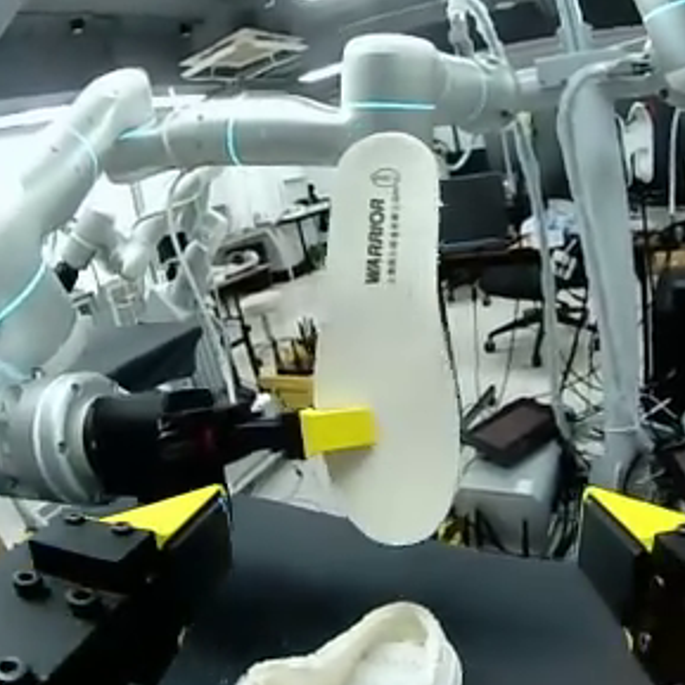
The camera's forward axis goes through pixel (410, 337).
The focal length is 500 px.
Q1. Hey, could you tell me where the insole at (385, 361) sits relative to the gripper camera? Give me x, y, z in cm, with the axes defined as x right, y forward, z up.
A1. -1.3, 28.6, -2.4

